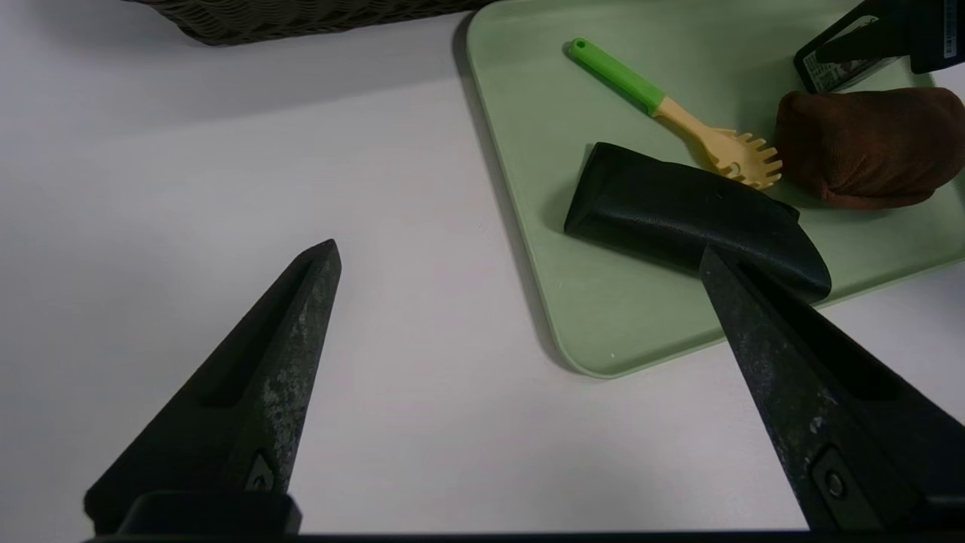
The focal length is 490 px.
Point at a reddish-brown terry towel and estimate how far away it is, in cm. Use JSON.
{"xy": [869, 145], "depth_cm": 31.1}
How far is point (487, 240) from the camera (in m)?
0.319
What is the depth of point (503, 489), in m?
0.292
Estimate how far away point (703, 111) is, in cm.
36.7
